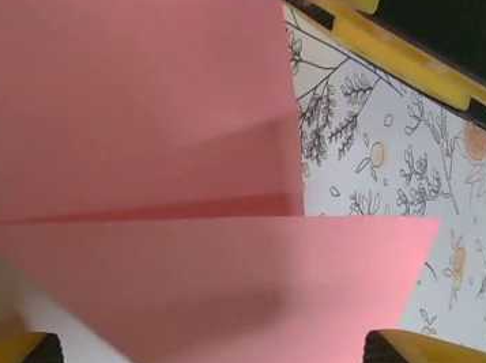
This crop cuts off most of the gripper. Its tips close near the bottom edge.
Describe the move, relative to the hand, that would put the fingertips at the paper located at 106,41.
left by 2.1 cm, then up by 4.8 cm, then forward by 3.4 cm
